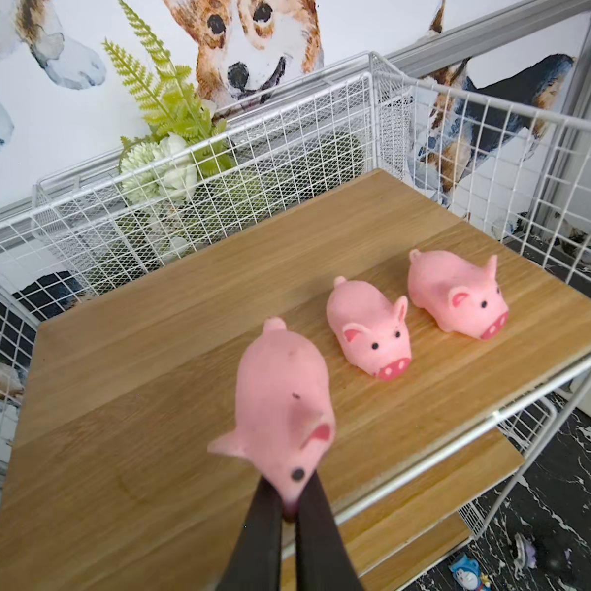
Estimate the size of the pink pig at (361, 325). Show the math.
Actual span: about 3.9 cm
Edge pixels: (327, 314), (409, 342)
Span in pixels = sqrt((409 - 327)^2 + (342 - 314)^2) = 87 px
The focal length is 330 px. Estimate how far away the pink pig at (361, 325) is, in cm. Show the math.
Depth = focal length * actual span / span in pixels = 330 * 3.9 / 87 = 14.8 cm
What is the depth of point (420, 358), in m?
0.156
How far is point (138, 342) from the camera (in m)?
0.204
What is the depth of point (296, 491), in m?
0.085
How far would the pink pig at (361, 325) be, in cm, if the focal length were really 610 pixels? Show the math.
Depth = focal length * actual span / span in pixels = 610 * 3.9 / 87 = 27.3 cm
